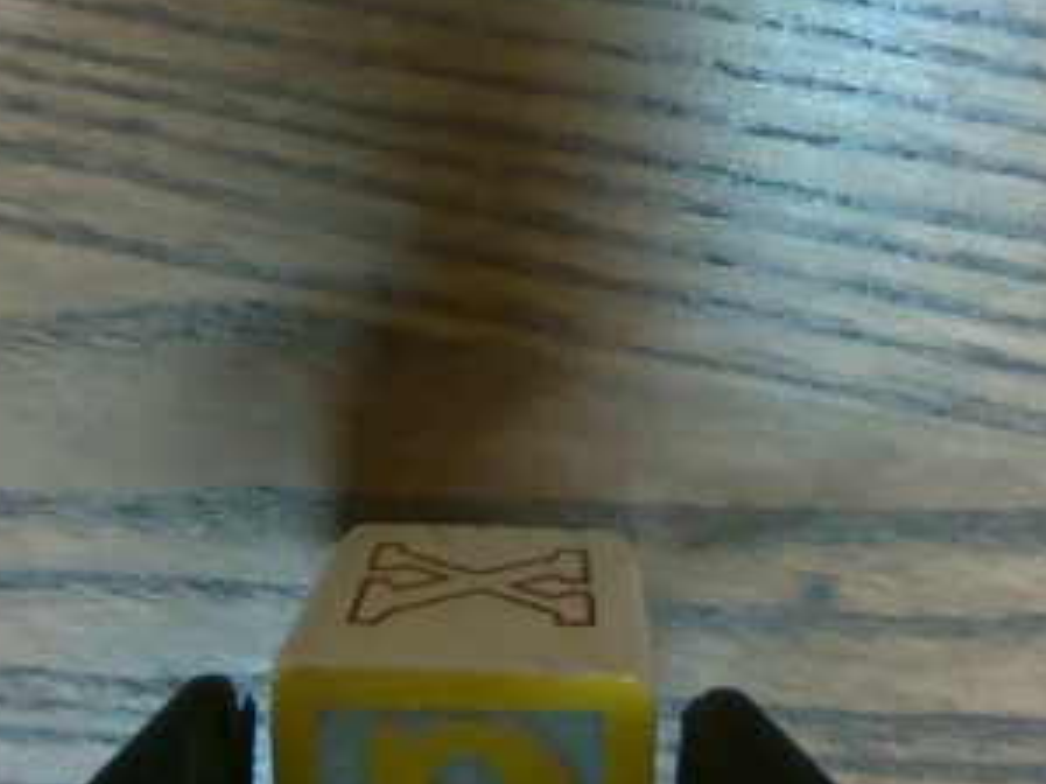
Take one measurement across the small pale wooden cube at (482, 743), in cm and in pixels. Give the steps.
Real size ≈ 2.9 cm
Edges: (274, 743), (652, 743)
Apparent size = 652 - 274 = 378 px
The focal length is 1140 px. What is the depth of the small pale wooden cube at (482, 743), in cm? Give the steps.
Distance from the camera = focal length · real size / apparent size = 1140 · 2.9 / 378 = 8.7 cm
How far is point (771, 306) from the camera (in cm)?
11.0
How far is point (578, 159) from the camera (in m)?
0.108
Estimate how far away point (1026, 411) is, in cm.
11.1
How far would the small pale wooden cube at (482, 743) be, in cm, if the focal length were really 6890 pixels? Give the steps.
Distance from the camera = focal length · real size / apparent size = 6890 · 2.9 / 378 = 52.9 cm
